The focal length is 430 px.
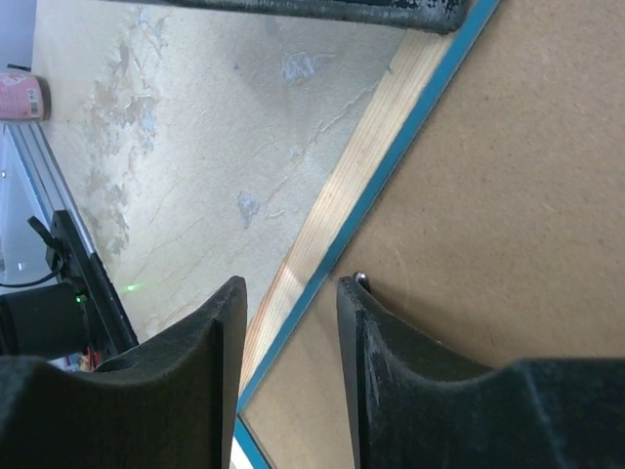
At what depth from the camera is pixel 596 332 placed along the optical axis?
10.9 cm

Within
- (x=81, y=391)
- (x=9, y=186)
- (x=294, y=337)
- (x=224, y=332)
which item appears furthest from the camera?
(x=9, y=186)

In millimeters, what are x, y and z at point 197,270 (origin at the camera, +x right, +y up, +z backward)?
(-68, -21, -247)

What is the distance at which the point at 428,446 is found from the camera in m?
0.058

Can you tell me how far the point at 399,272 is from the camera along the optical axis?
14.6cm

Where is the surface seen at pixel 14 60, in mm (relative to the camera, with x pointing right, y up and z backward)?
(-325, 190, -447)

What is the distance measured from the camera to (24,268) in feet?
1.715

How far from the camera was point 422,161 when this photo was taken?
0.440ft

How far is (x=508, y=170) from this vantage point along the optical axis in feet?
0.388

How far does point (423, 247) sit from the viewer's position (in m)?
0.139

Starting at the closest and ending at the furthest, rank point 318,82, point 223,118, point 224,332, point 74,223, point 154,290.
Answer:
point 224,332
point 318,82
point 223,118
point 154,290
point 74,223

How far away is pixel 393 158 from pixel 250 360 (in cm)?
12.8

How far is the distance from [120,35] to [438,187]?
0.246 metres

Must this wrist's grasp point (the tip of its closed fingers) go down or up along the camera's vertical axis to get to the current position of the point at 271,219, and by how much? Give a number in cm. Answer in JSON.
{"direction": "up", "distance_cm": 2.5}

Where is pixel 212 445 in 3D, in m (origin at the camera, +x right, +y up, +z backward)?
(-0.021, -0.043, -0.085)

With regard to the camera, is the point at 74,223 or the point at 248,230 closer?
the point at 248,230

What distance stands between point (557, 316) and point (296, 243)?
3.85 inches

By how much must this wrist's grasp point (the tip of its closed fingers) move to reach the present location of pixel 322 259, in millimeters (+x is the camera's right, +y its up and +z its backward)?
(11, 8, -15)

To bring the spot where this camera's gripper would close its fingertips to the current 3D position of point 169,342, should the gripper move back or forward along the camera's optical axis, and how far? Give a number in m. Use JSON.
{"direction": "back", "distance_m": 0.063}

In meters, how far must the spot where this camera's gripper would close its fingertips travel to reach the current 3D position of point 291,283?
0.031

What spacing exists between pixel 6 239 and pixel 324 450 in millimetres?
596

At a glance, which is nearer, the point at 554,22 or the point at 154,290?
the point at 554,22

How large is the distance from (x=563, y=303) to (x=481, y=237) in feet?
0.089

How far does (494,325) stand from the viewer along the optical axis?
12.6 cm

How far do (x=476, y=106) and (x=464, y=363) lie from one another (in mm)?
78

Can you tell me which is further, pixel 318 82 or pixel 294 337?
pixel 294 337

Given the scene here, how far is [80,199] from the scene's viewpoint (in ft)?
1.214
